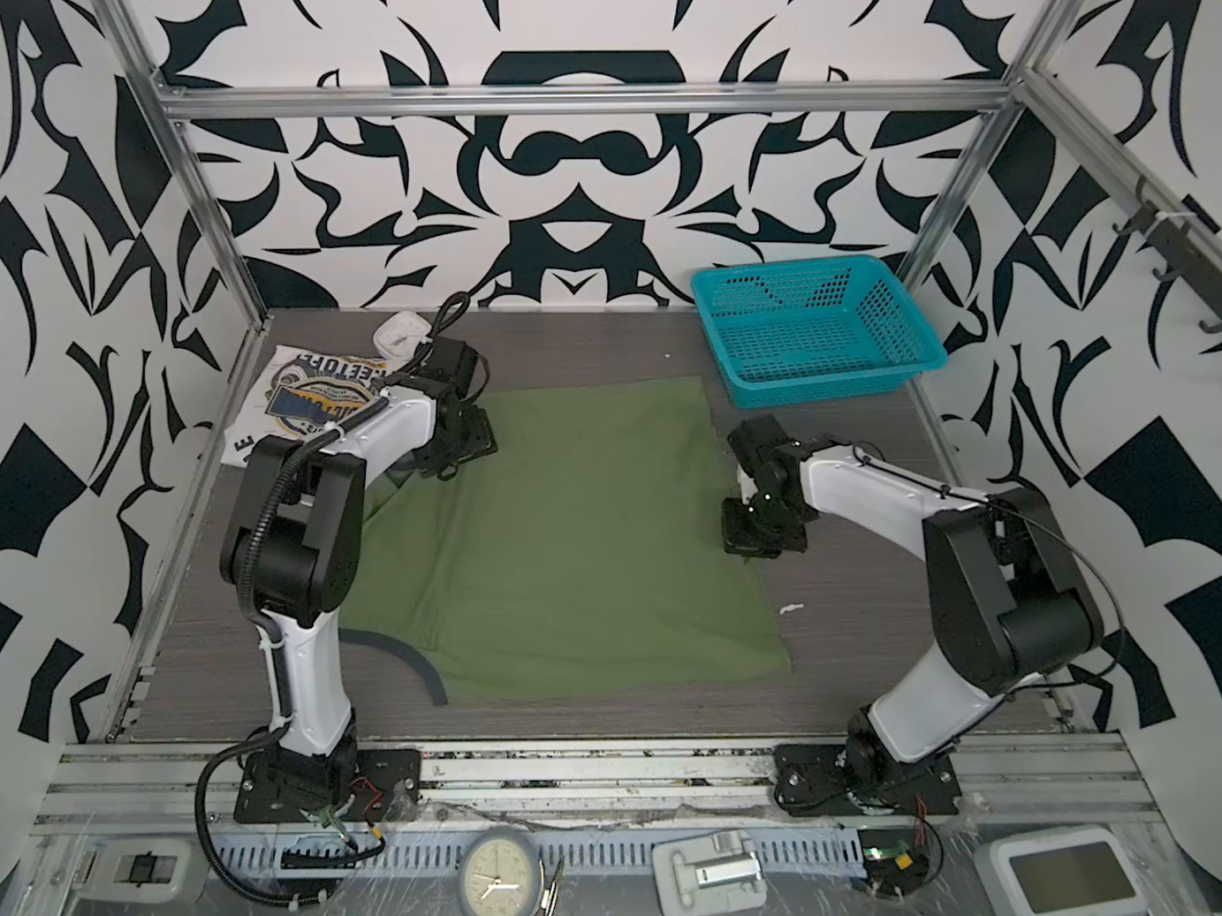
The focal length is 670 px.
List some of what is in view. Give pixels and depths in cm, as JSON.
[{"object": "green tank top", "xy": [599, 544], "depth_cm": 94.5}, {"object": "teal plastic basket", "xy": [834, 327], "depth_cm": 121.7}, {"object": "aluminium cage frame", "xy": [183, 105], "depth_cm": 95.3}]
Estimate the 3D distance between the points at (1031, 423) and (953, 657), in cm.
57.1
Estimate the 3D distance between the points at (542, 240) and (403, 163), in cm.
26.3
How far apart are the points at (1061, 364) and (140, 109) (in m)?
1.30
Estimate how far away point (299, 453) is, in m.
0.56
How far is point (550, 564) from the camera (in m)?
0.92
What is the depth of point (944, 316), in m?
1.12
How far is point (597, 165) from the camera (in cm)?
105.9
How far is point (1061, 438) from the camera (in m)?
0.87
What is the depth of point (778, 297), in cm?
120.2
